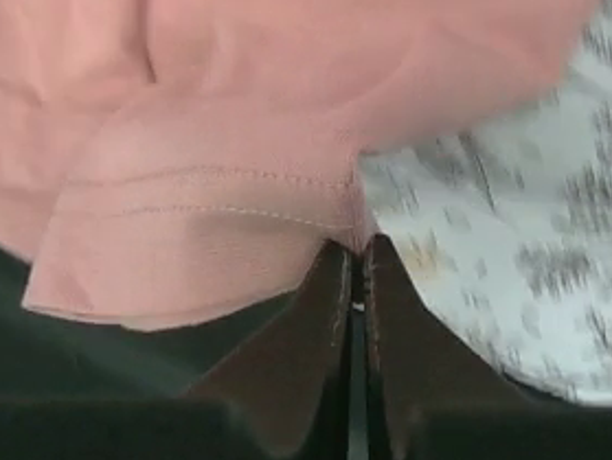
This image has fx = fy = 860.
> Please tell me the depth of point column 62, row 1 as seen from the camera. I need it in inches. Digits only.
8.7
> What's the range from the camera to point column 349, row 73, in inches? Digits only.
7.5
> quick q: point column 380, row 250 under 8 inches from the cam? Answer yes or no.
Yes.
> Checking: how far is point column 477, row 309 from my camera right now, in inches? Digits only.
9.0
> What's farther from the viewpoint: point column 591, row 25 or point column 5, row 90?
point column 5, row 90
